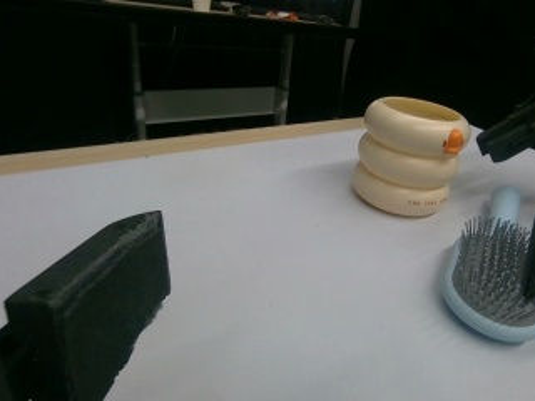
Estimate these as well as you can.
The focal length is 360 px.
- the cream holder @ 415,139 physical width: 96 mm.
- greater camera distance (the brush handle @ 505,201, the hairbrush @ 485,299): The brush handle.
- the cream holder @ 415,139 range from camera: 321 mm.
